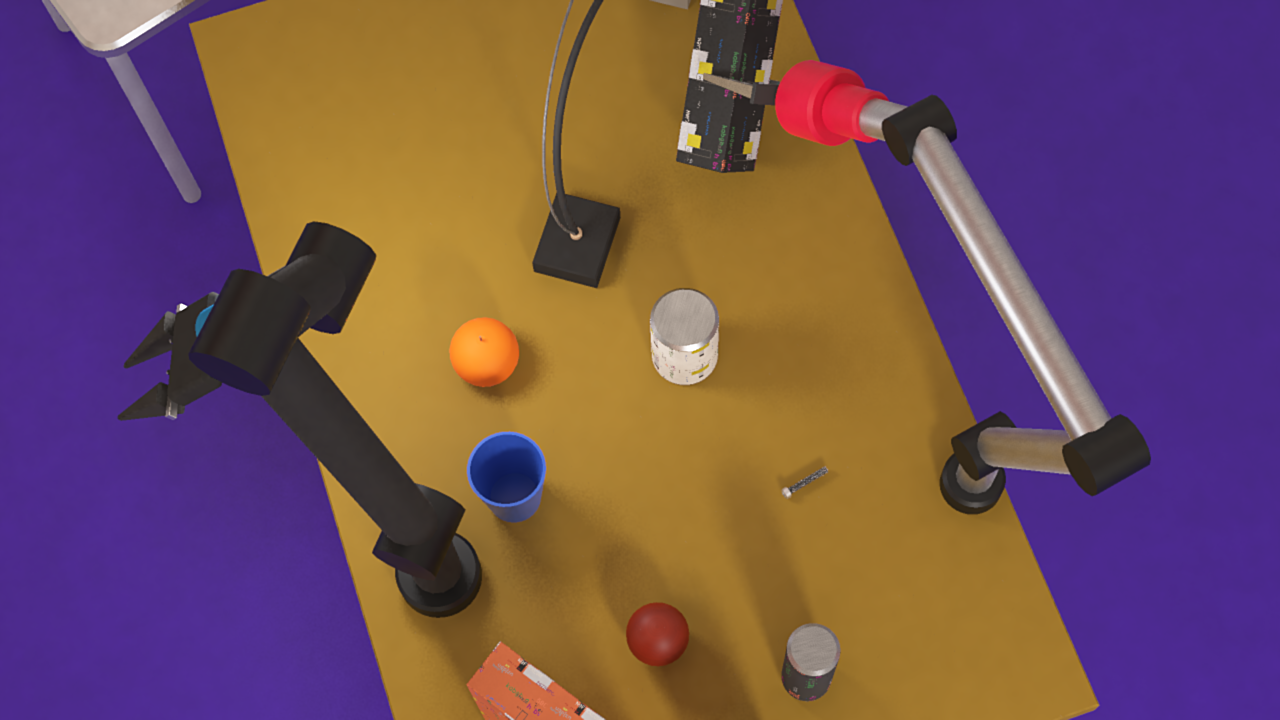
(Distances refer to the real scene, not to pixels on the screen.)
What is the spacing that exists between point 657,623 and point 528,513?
0.196 metres

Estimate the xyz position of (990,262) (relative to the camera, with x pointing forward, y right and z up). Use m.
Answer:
(1.783, 0.328, 0.091)

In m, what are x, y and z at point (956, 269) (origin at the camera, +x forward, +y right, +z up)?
(2.835, 0.471, 0.135)

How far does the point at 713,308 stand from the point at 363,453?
51.4 cm

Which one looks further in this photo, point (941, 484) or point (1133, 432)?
point (941, 484)

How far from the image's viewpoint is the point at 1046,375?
1.710 m

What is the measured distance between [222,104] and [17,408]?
2.477ft

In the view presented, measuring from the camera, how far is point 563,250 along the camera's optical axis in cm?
216.9

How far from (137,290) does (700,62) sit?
1.113m

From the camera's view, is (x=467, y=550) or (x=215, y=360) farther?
(x=467, y=550)

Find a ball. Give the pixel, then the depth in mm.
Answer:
[657,634], 1967 mm

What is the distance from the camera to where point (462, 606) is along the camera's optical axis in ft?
6.668

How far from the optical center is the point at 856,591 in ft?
6.712

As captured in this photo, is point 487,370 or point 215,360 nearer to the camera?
point 215,360

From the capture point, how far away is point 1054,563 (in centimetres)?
266.7

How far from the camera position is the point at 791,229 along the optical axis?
2.204 metres

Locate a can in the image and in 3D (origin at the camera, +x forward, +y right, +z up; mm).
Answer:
[684,336], at (2040, 48, 25)

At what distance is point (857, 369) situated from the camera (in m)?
2.139

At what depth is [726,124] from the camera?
83.85 inches
